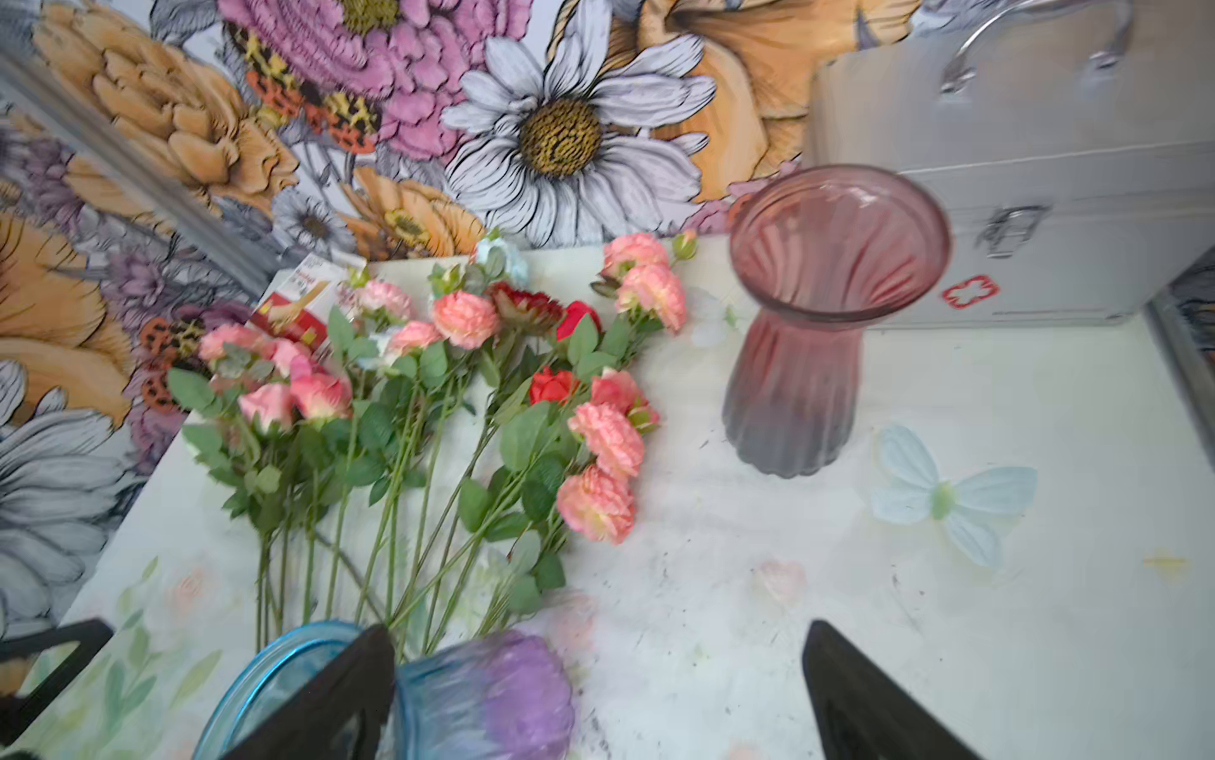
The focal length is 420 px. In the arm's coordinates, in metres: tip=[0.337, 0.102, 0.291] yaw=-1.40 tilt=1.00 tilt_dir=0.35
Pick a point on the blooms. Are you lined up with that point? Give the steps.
Blooms: pixel (462, 318)
Where the gripper would land if it went straight down: (693, 651)
Gap right in the picture ≈ -0.207 m
Gap up in the picture ≈ 0.284 m
Picture right, in the arm's axes = (cos(yaw), sin(yaw)) = (cos(-1.40), sin(-1.40)) = (0.170, -0.985)
Picture up, in the arm's axes = (-sin(yaw), cos(yaw)) = (0.985, 0.170)
Move = gap right × picture right + gap up × picture up = -0.207 × (0.170, -0.985) + 0.284 × (0.985, 0.170) = (0.245, 0.252) m
Target = tip + move = (0.337, 0.102) + (0.245, 0.252) = (0.582, 0.354) m
Length of the move = √(0.245² + 0.252²) = 0.351 m
Lined up (within 0.02 m)? 0.351 ≥ 0.02, so no
